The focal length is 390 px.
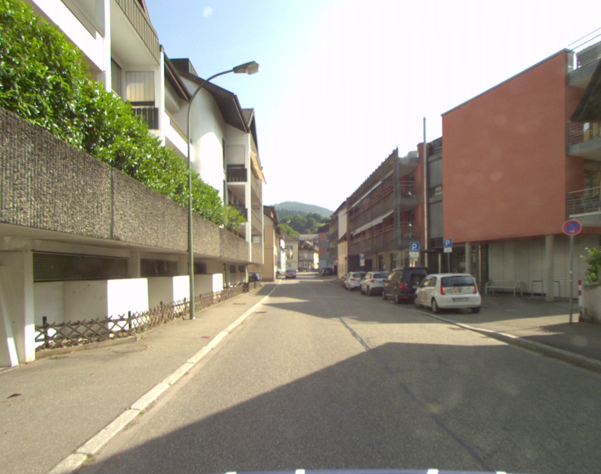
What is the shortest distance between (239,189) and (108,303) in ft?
71.2

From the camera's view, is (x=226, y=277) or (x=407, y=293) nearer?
(x=407, y=293)

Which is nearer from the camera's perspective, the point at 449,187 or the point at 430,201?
the point at 449,187

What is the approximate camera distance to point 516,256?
844 inches

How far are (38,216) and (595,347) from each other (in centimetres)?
1024

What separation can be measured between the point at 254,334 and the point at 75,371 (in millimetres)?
4690

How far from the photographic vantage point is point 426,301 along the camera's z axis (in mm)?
14999

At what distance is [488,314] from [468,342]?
5.91 m

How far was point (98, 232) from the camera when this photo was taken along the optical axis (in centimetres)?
674

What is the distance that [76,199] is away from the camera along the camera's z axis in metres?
6.03

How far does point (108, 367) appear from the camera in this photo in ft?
22.2

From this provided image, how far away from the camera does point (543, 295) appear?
752 inches

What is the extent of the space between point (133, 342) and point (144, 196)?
10.5ft

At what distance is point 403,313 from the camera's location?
15.4 meters

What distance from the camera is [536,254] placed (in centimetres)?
2032

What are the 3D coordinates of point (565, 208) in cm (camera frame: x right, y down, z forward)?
(1094, -113, 1642)

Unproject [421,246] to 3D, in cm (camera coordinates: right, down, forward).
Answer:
(750, 70, 2447)

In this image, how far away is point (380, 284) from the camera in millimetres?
24481

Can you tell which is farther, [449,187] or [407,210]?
[407,210]

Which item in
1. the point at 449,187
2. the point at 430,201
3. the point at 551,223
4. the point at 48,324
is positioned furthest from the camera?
the point at 430,201

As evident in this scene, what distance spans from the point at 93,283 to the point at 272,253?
42356 mm

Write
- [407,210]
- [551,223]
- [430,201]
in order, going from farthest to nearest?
[407,210] > [430,201] > [551,223]

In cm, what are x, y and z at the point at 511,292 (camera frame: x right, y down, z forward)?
(1170, 311, 2159)
